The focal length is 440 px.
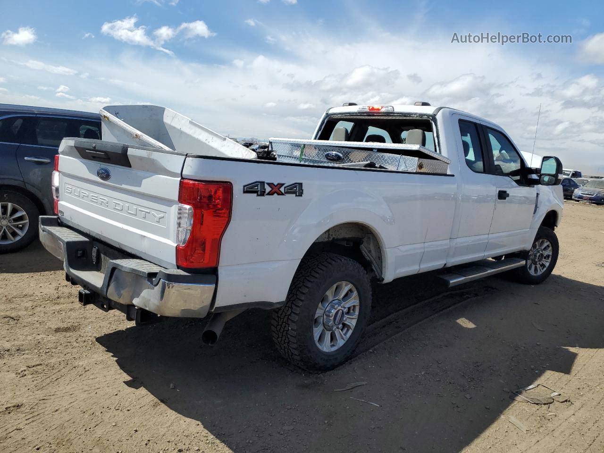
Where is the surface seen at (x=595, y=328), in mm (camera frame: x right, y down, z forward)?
(3250, 1127, 4922)

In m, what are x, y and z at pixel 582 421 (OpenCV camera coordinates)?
(1.96, 1.36, 3.11)

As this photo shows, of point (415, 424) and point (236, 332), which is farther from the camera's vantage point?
point (236, 332)

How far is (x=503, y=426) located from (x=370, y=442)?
0.98 m

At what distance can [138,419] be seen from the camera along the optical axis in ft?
8.90

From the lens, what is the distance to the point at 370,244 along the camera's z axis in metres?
3.72

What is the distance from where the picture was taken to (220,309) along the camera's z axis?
8.77ft

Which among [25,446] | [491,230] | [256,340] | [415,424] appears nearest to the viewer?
[25,446]

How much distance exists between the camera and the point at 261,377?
330 cm

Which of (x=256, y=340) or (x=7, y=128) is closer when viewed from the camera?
(x=256, y=340)

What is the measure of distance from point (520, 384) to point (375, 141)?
3.03 meters

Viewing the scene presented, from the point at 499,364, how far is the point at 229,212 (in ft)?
9.22

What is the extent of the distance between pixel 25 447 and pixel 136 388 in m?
0.73

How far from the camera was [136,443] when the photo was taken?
251 cm

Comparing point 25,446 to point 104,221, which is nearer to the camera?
point 25,446

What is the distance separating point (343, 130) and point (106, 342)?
3488 millimetres

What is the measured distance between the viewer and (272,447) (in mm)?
2570

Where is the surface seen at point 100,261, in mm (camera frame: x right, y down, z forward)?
(-1468, 253, 3240)

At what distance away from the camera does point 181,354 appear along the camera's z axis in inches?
139

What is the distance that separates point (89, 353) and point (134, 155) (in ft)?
5.48

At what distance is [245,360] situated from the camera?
139 inches

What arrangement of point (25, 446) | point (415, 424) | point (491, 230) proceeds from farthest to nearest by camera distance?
point (491, 230), point (415, 424), point (25, 446)

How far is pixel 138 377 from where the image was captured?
3166 mm
